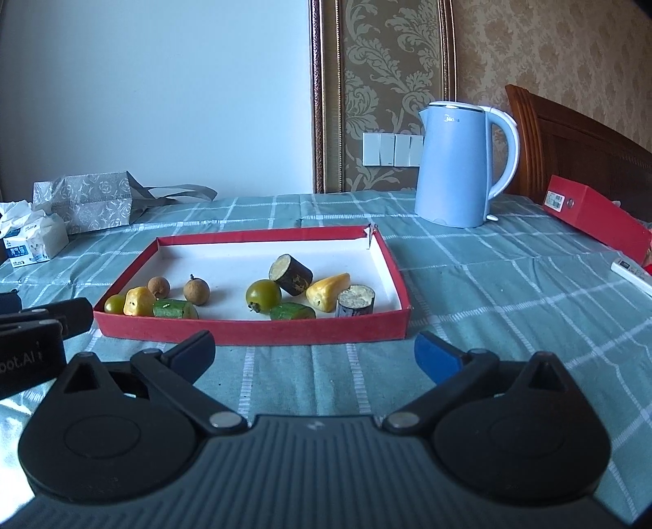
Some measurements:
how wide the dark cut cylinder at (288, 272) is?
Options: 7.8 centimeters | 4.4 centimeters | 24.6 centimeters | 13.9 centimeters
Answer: 4.4 centimeters
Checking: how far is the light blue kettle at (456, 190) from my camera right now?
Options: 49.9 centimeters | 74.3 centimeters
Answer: 49.9 centimeters
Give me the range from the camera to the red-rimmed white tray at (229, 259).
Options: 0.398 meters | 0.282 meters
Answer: 0.398 meters
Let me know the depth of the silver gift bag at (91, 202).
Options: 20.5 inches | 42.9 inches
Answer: 20.5 inches
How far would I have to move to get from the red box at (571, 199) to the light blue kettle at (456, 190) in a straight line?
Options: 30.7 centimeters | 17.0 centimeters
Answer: 30.7 centimeters
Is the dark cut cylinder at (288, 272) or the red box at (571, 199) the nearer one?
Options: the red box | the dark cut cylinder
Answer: the dark cut cylinder
